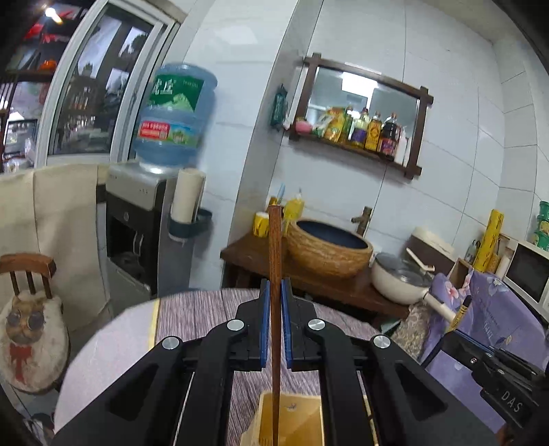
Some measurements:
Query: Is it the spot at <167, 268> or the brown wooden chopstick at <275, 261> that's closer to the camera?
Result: The brown wooden chopstick at <275, 261>.
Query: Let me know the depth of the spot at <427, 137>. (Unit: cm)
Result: ~86.4 cm.
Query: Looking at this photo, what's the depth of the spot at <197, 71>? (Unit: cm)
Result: ~53.0 cm.
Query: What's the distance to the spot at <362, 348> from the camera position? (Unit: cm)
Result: ~6.8 cm.
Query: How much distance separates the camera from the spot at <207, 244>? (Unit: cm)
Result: ~88.3 cm.
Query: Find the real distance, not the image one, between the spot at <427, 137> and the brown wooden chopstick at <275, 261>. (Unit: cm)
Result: ~125.4 cm.
